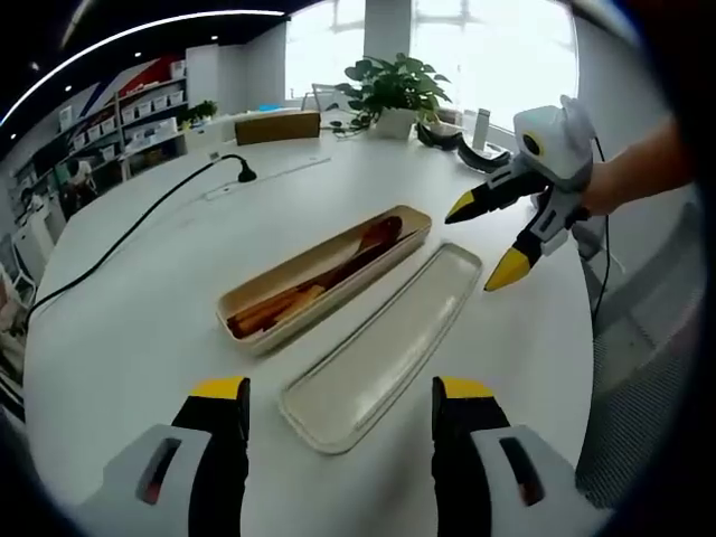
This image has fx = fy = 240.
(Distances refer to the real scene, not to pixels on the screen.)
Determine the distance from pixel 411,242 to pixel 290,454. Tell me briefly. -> roughly 212mm
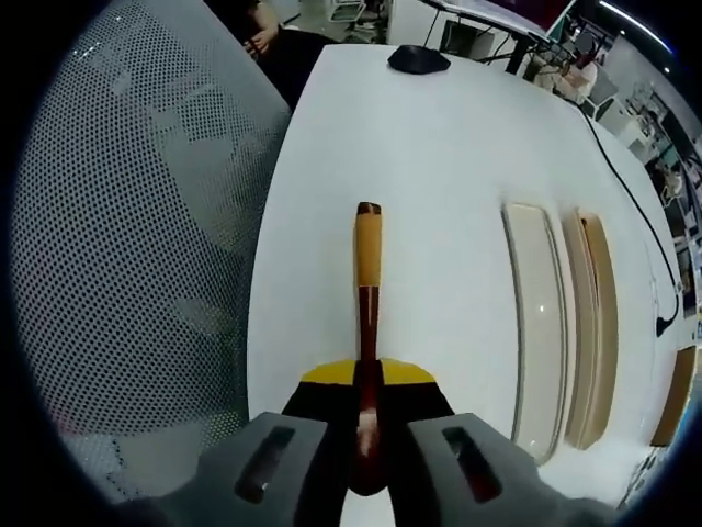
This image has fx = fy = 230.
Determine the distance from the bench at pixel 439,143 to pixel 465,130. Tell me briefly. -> roughly 47mm
